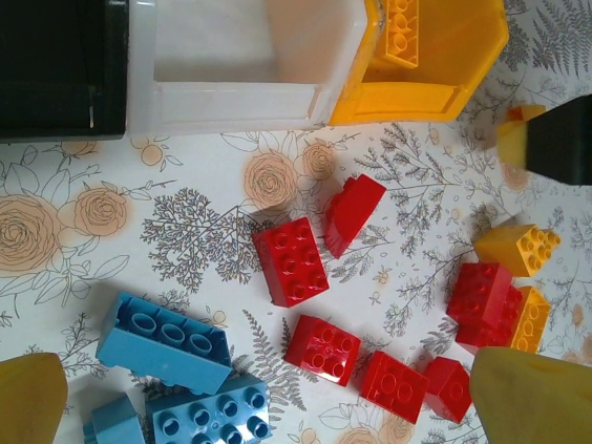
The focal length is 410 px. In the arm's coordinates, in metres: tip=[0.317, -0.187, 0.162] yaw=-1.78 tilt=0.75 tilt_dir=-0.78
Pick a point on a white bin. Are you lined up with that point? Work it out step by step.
White bin: at (240, 47)
Spot straight below the gripper: (154, 323)
Error right in the image ≈ 0.053 m
Error up in the image ≈ 0.170 m
Image right, in the arm's axes = (cos(yaw), sin(yaw)) = (cos(-1.78), sin(-1.78)) = (-0.208, -0.978)
Image up, in the arm's axes = (-sin(yaw), cos(yaw)) = (0.978, -0.208)
Move = error right · image right + error up · image up = 0.053 · (-0.208, -0.978) + 0.170 · (0.978, -0.208) = (0.155, -0.087) m
New position = tip + move = (0.317, -0.187) + (0.155, -0.087) = (0.472, -0.274) m
Distance to move = √(0.155² + (-0.087)²) = 0.178 m
Lined up (within 0.02 m)? 0.178 ≥ 0.02, so no
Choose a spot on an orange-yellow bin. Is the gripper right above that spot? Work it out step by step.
Orange-yellow bin: at (462, 13)
Spot straight below the gripper: (154, 323)
Error right in the image ≈ 0.197 m
Error up in the image ≈ 0.202 m
Image right, in the arm's axes = (cos(yaw), sin(yaw)) = (cos(-1.78), sin(-1.78)) = (-0.208, -0.978)
Image up, in the arm's axes = (-sin(yaw), cos(yaw)) = (0.978, -0.208)
Move = error right · image right + error up · image up = 0.197 · (-0.208, -0.978) + 0.202 · (0.978, -0.208) = (0.157, -0.235) m
New position = tip + move = (0.317, -0.187) + (0.157, -0.235) = (0.474, -0.422) m
Distance to move = √(0.157² + (-0.235)²) = 0.283 m
Lined up (within 0.02 m)? 0.283 ≥ 0.02, so no
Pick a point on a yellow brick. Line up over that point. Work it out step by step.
Yellow brick: at (532, 322)
Spot straight below the gripper: (154, 323)
Error right in the image ≈ 0.318 m
Error up in the image ≈ -0.017 m
Image right, in the arm's axes = (cos(yaw), sin(yaw)) = (cos(-1.78), sin(-1.78)) = (-0.208, -0.978)
Image up, in the arm's axes = (-sin(yaw), cos(yaw)) = (0.978, -0.208)
Move = error right · image right + error up · image up = 0.318 · (-0.208, -0.978) + (-0.017) · (0.978, -0.208) = (-0.083, -0.307) m
New position = tip + move = (0.317, -0.187) + (-0.083, -0.307) = (0.234, -0.494) m
Distance to move = √((-0.083)² + (-0.307)²) = 0.318 m
Lined up already (within 0.02 m)? 0.318 ≥ 0.02, so no
